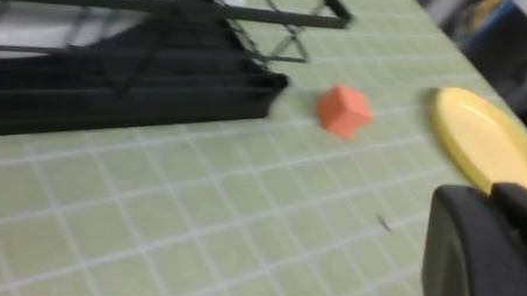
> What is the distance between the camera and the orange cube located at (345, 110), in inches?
27.7 in
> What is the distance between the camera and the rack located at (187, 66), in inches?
25.5 in
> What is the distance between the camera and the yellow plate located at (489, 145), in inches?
35.8 in
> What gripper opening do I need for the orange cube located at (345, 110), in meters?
0.056 m
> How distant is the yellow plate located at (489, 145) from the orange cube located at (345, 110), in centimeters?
31.0 cm
